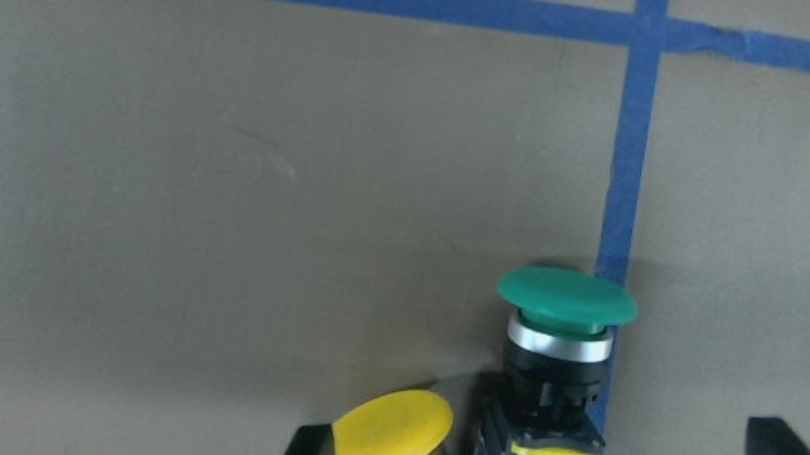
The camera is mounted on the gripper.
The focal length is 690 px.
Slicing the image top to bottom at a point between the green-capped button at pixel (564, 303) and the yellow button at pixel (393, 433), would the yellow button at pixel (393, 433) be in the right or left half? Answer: Left
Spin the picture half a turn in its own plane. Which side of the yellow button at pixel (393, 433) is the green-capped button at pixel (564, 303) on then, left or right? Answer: Left
